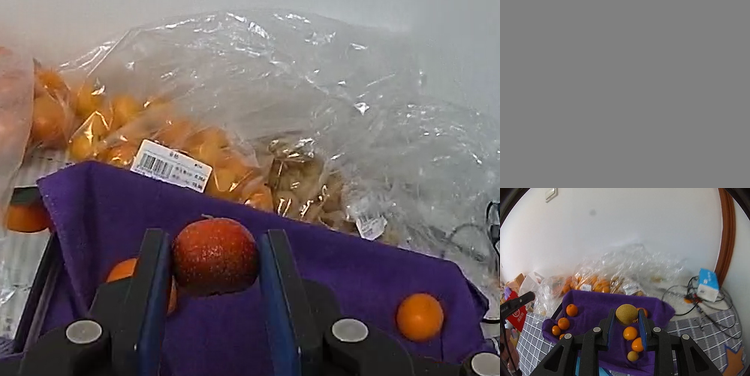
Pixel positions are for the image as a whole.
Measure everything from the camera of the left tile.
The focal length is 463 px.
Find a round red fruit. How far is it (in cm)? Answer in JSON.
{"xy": [215, 254], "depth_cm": 11.3}
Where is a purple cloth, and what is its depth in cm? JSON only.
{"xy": [371, 273], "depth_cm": 34.3}
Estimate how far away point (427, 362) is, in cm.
7.0
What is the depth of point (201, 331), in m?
0.27
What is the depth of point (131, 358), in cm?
7.2
